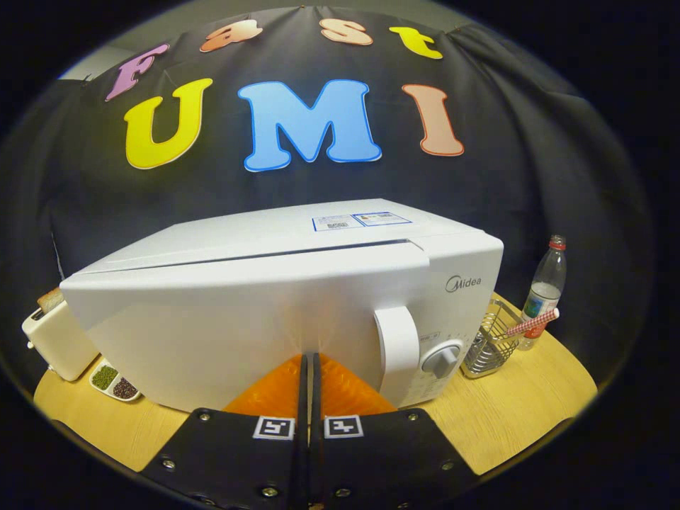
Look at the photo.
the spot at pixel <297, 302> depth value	11.7 cm.
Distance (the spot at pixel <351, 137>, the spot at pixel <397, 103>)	20.1 cm.
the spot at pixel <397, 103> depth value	49.6 cm.
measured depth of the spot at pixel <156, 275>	10.9 cm.
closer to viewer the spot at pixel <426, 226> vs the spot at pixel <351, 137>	The spot at pixel <426, 226>.
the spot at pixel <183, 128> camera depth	41.8 cm.
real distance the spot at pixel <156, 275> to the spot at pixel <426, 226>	19.2 cm.
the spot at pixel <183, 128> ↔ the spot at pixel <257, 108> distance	20.8 cm.
